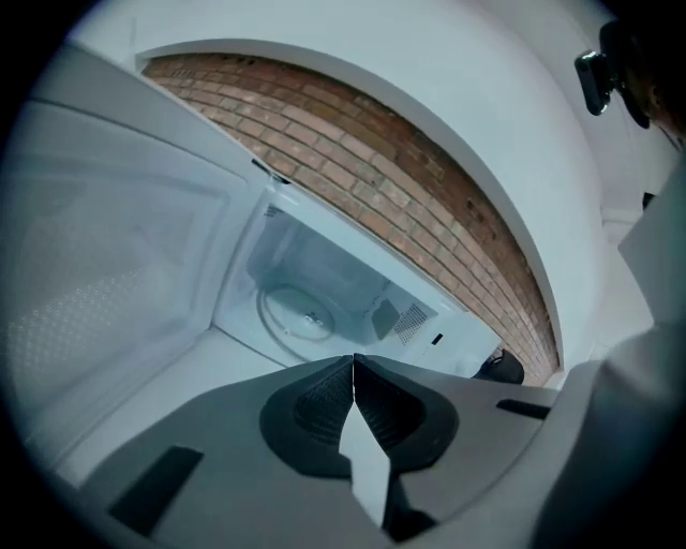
[request] Now find how far the surface at (213, 184) is from the surface at (401, 167).
[reply] Looks like 550mm.
[request] Check which of the surface at (474, 307) and the surface at (213, 184) is farther from the camera.
[reply] That's the surface at (474, 307).
[request] What's the camera depth reading for the surface at (401, 167)?
[reply] Close to 473mm.
[request] Is the surface at (409, 212) at less than 1000mm from the camera?
[reply] Yes
